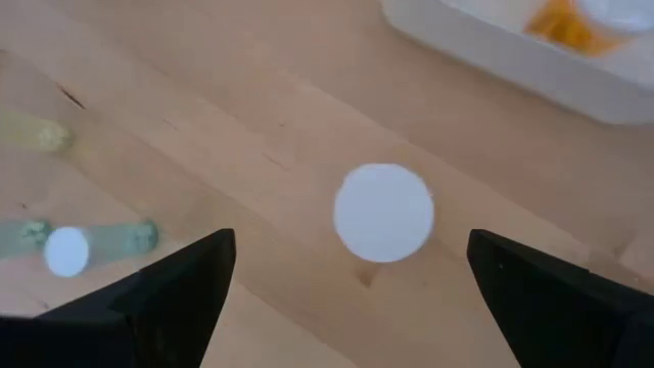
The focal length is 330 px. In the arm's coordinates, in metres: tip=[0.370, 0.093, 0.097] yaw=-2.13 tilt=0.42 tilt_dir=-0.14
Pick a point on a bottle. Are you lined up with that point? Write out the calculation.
Bottle: pixel (589, 26)
Spot straight below the gripper: (366, 226)
Gap right in the image ≈ 0.096 m
Gap up in the image ≈ 0.087 m
Image right, in the arm's axes = (cos(yaw), sin(yaw)) = (cos(-2.13), sin(-2.13)) = (-0.531, -0.848)
Image up, in the arm's axes = (-sin(yaw), cos(yaw)) = (0.848, -0.531)
Move = gap right × image right + gap up × image up = 0.096 × (-0.531, -0.848) + 0.087 × (0.848, -0.531) = (0.023, -0.128) m
New position = tip + move = (0.370, 0.093) + (0.023, -0.128) = (0.393, -0.035) m
Distance to move = √(0.023² + (-0.128)²) = 0.130 m
Lined up (within 0.02 m)? 0.130 ≥ 0.02, so no
